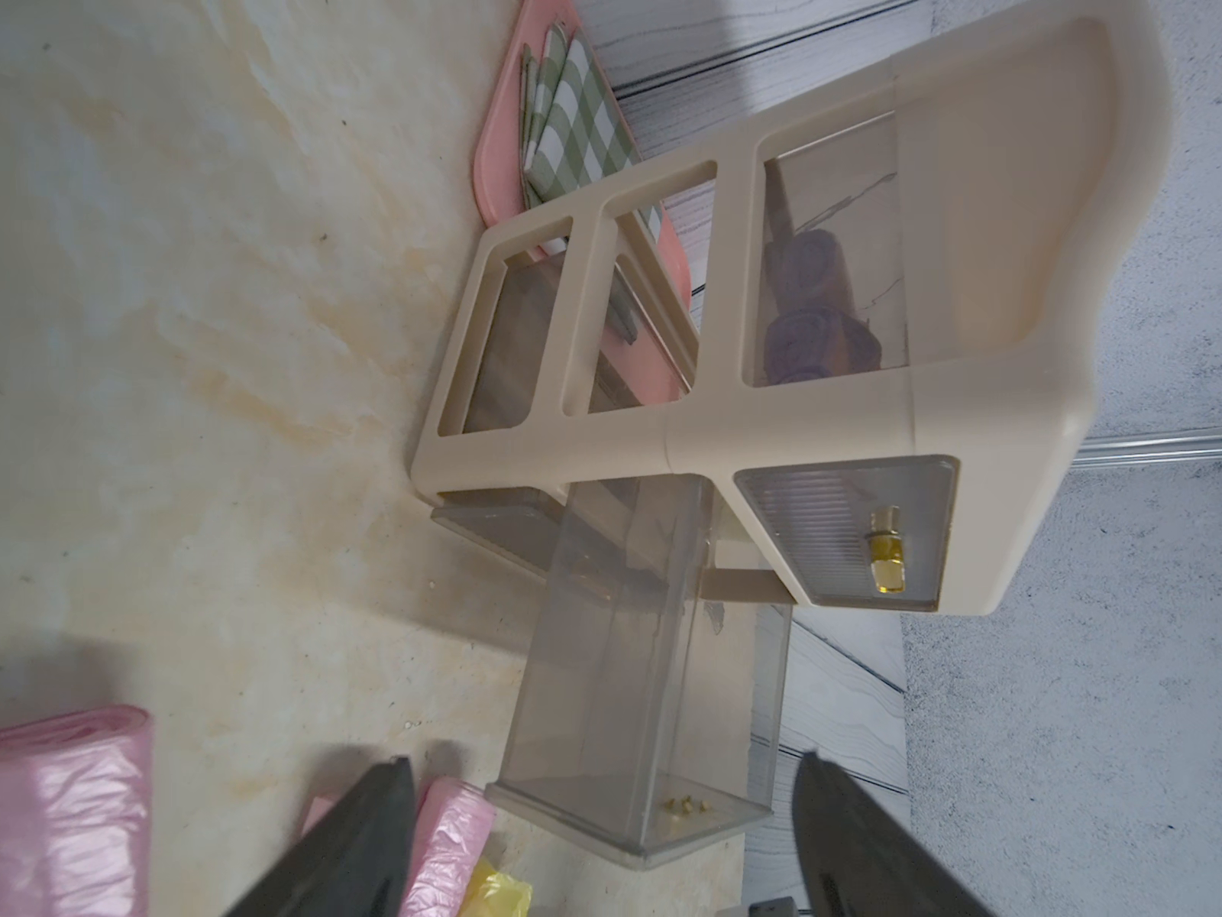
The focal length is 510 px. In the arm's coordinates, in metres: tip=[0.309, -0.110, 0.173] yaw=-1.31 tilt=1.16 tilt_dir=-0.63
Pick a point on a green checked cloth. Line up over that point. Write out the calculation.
Green checked cloth: at (577, 118)
Spot straight below the gripper: (176, 680)
Gap right in the image ≈ 0.206 m
Gap up in the image ≈ 0.345 m
Image right, in the arm's axes = (cos(yaw), sin(yaw)) = (cos(-1.31), sin(-1.31)) = (0.258, -0.966)
Image up, in the arm's axes = (-sin(yaw), cos(yaw)) = (0.966, 0.258)
Move = gap right × image right + gap up × image up = 0.206 × (0.258, -0.966) + 0.345 × (0.966, 0.258) = (0.386, -0.110) m
Goal = tip + move = (0.309, -0.110) + (0.386, -0.110) = (0.695, -0.220) m
Distance to move = √(0.386² + (-0.110)²) = 0.401 m
Lined up to begin with (within 0.02 m)? 0.401 ≥ 0.02, so no
